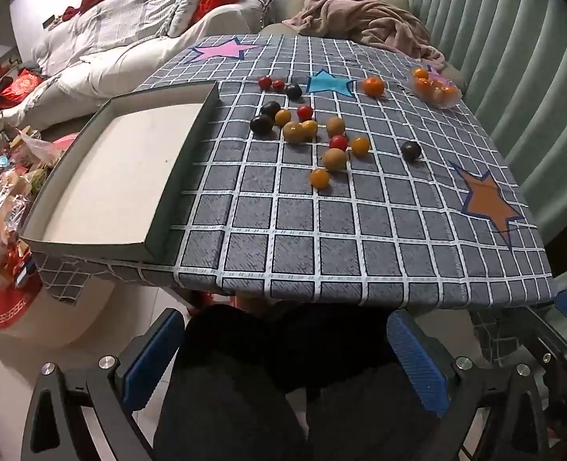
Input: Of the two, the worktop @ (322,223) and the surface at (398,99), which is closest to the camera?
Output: The worktop @ (322,223) sits closer.
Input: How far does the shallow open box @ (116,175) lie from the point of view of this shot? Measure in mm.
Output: Approximately 245 millimetres.
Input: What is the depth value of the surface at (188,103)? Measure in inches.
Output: About 13.0 inches from the camera.
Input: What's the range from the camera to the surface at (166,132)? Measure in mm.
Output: It's 288 millimetres away.
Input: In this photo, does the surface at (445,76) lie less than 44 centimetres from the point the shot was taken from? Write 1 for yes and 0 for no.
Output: 0
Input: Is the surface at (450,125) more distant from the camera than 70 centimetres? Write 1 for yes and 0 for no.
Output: 0
